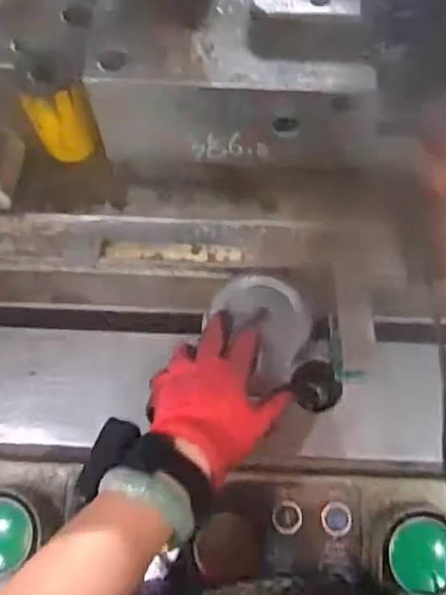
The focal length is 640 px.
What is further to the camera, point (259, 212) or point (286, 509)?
point (286, 509)

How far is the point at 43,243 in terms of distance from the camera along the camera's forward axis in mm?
684

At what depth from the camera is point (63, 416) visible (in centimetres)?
66.3

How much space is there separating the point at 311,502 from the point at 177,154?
37.0cm

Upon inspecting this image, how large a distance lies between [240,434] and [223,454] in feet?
0.078

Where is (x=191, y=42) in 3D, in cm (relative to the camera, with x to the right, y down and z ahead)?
(-2.4, -19.2, 47.3)

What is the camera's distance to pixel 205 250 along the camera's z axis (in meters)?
0.669

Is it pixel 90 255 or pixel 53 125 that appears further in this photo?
pixel 90 255

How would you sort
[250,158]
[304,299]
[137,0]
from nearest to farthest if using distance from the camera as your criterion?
[137,0], [250,158], [304,299]

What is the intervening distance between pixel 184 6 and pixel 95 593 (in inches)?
16.22

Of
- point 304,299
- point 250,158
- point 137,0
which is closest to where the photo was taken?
point 137,0

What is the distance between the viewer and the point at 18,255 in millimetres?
677

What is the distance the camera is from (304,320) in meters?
0.640

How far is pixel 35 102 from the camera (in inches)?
20.49

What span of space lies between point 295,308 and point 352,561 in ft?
0.835

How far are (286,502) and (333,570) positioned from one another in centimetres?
7.8

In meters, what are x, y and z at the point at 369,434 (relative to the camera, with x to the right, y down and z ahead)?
(0.150, 0.140, 0.666)

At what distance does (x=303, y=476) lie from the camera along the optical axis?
66.3cm

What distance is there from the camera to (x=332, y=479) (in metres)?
0.664

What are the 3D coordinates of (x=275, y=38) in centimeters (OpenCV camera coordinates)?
(4.1, -20.1, 48.6)

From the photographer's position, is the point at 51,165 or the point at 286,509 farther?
the point at 286,509

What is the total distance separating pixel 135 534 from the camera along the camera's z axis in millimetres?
430

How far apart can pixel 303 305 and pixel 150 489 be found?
0.257 m
